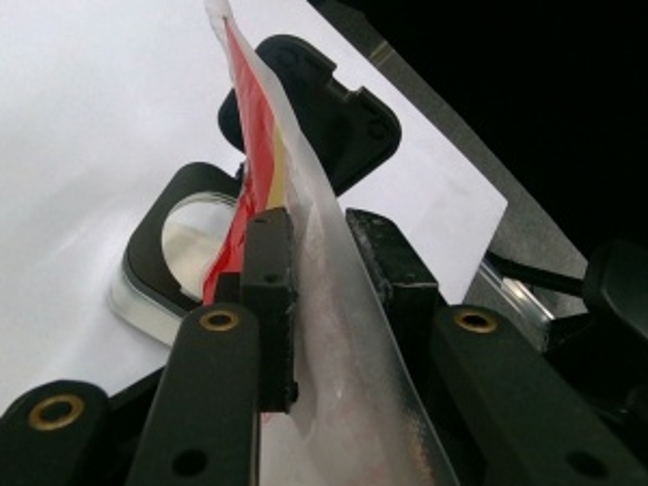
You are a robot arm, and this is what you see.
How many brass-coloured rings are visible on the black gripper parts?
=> Three brass-coloured rings are visible.
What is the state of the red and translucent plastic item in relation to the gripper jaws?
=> Positioned between the jaws.
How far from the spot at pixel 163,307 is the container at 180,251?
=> About 9.2 centimetres, straight-line.
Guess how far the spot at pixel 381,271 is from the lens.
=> The spot at pixel 381,271 sits about 9.0 centimetres away.
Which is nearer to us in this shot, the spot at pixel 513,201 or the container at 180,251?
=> The container at 180,251 is nearer.
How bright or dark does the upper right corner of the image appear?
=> Very dark, almost black.
